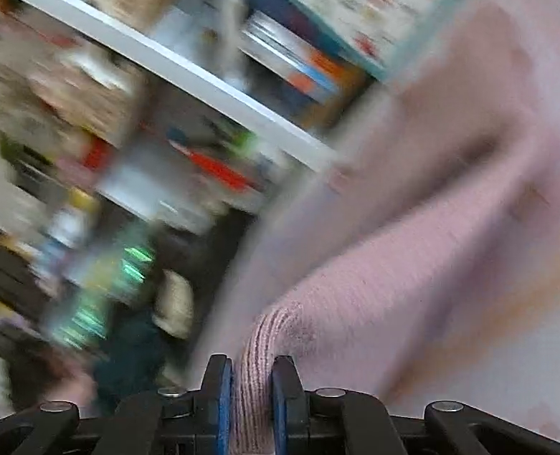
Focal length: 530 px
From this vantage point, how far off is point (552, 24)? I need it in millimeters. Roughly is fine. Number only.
329
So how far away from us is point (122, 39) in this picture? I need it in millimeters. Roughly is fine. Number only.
745
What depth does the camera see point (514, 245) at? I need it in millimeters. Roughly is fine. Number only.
255
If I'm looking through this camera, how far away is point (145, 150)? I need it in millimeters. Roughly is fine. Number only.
1208
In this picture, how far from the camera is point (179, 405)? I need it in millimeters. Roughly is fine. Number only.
92
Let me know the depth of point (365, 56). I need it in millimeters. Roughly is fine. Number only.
671
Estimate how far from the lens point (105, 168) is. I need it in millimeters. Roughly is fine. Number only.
1050
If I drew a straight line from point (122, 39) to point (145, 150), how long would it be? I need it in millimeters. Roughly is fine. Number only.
481
